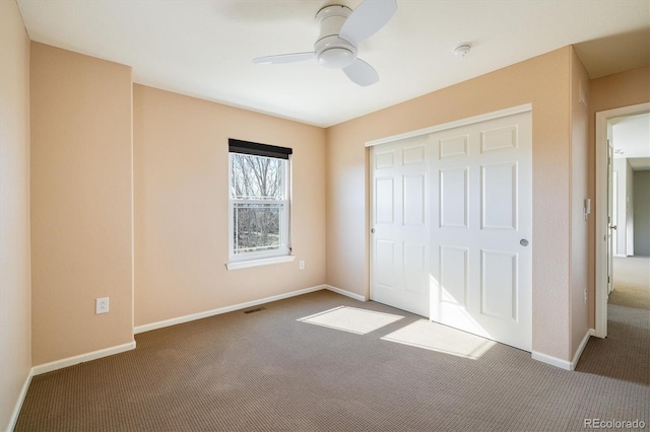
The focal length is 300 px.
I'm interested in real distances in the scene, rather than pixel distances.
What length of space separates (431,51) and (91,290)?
3.36 m

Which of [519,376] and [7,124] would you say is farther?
[519,376]

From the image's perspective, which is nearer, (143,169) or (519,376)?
(519,376)

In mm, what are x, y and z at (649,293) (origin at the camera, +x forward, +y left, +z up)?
(4246, -4607, -1103)

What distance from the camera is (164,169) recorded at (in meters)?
3.17

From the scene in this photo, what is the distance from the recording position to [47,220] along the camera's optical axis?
2.28 m

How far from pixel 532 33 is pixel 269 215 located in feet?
10.7

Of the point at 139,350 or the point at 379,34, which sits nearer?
the point at 379,34

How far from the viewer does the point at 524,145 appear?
257 centimetres

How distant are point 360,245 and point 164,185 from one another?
2504mm

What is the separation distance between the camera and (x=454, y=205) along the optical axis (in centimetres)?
307

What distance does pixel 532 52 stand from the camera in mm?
2373

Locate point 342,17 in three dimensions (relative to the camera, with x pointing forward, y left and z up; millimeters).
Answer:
(1860, -111, 1235)

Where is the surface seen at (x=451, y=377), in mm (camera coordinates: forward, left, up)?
(2211, -935, -1198)

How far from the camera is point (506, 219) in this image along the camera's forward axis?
269 cm

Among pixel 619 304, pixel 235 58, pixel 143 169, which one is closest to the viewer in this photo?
pixel 235 58

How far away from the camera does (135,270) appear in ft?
9.87

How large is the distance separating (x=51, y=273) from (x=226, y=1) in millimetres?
2361

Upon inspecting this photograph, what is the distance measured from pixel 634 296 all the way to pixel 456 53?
4405 millimetres

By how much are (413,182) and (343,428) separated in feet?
8.55

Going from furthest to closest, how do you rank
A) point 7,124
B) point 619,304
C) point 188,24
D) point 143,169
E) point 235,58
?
1. point 619,304
2. point 143,169
3. point 235,58
4. point 188,24
5. point 7,124

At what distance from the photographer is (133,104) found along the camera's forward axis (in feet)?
9.80

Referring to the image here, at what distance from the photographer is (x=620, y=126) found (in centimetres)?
430
